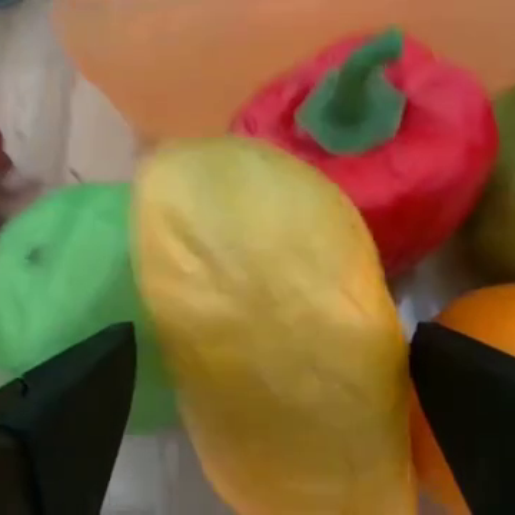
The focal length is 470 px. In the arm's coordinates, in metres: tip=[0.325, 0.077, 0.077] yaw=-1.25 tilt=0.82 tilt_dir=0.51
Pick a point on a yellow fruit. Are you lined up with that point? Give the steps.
Yellow fruit: pixel (266, 315)
Going straight down, the gripper lands at: (272, 338)
Error right in the image ≈ 0.002 m
Error up in the image ≈ -0.002 m
Image right, in the arm's axes = (cos(yaw), sin(yaw)) = (cos(-1.25), sin(-1.25)) = (0.315, -0.949)
Image up, in the arm's axes = (-sin(yaw), cos(yaw)) = (0.949, 0.315)
Move = error right * image right + error up * image up = 0.002 * (0.315, -0.949) + (-0.002) * (0.949, 0.315) = (-0.001, -0.003) m
New position = tip + move = (0.325, 0.077) + (-0.001, -0.003) = (0.324, 0.074) m
Length of the move = sqrt((-0.001)^2 + (-0.003)^2) = 0.003 m
Lined up (within 0.02 m)? 0.003 < 0.02, so yes
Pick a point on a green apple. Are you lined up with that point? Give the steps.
Green apple: pixel (53, 299)
Going straight down, the gripper lands at: (272, 338)
Error right in the image ≈ -0.052 m
Error up in the image ≈ 0.010 m
Image right, in the arm's axes = (cos(yaw), sin(yaw)) = (cos(-1.25), sin(-1.25)) = (0.315, -0.949)
Image up, in the arm's axes = (-sin(yaw), cos(yaw)) = (0.949, 0.315)
Move = error right * image right + error up * image up = -0.052 * (0.315, -0.949) + 0.010 * (0.949, 0.315) = (-0.007, 0.052) m
New position = tip + move = (0.325, 0.077) + (-0.007, 0.052) = (0.318, 0.129) m
Length of the move = sqrt((-0.007)^2 + 0.052^2) = 0.052 m
Lined up (within 0.02 m)? 0.052 >= 0.02, so no
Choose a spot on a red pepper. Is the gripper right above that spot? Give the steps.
Red pepper: pixel (382, 122)
Going straight down, the gripper lands at: (272, 338)
Error right in the image ≈ 0.034 m
Error up in the image ≈ 0.065 m
Image right, in the arm's axes = (cos(yaw), sin(yaw)) = (cos(-1.25), sin(-1.25)) = (0.315, -0.949)
Image up, in the arm's axes = (-sin(yaw), cos(yaw)) = (0.949, 0.315)
Move = error right * image right + error up * image up = 0.034 * (0.315, -0.949) + 0.065 * (0.949, 0.315) = (0.072, -0.012) m
New position = tip + move = (0.325, 0.077) + (0.072, -0.012) = (0.397, 0.065) m
Length of the move = sqrt(0.072^2 + (-0.012)^2) = 0.073 m
Lined up (within 0.02 m)? 0.073 >= 0.02, so no
